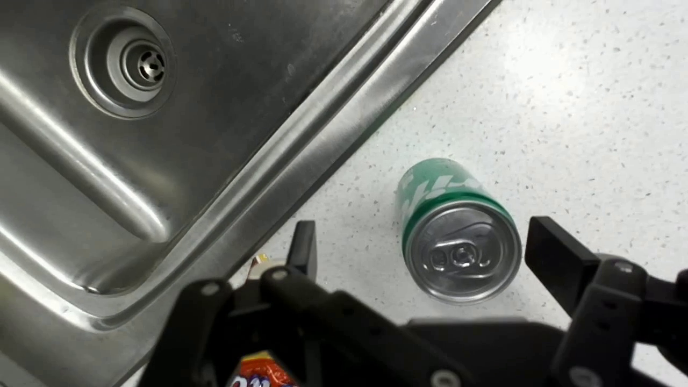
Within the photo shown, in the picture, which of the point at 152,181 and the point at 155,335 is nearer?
the point at 155,335

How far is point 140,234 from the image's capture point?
41.8 centimetres

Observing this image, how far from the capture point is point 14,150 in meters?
0.40

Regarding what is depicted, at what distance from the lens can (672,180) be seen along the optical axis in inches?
10.54

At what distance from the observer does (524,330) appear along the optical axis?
0.297 feet

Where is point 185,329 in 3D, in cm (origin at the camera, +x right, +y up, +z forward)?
(-3.8, -3.2, 9.1)

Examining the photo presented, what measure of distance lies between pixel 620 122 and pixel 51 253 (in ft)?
1.53

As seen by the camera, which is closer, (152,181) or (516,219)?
(516,219)

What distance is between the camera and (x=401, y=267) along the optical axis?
0.990 ft

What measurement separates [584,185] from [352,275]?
0.18 m

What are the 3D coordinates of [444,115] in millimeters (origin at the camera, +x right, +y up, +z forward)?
(66, 51, 270)

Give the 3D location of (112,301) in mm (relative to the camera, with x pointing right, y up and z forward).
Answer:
(-200, -95, 333)

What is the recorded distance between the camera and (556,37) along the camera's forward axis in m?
0.25

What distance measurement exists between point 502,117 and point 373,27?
0.11 m

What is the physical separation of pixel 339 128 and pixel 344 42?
0.454ft

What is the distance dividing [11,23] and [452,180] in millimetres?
481

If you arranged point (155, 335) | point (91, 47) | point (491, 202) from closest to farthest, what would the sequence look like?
1. point (491, 202)
2. point (155, 335)
3. point (91, 47)

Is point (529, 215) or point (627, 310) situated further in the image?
point (529, 215)

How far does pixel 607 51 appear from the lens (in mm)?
251

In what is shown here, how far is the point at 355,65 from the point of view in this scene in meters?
0.27

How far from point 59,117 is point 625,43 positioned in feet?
1.72

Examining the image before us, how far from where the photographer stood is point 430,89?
26.7 cm

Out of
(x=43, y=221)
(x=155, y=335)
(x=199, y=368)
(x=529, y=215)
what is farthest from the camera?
(x=43, y=221)
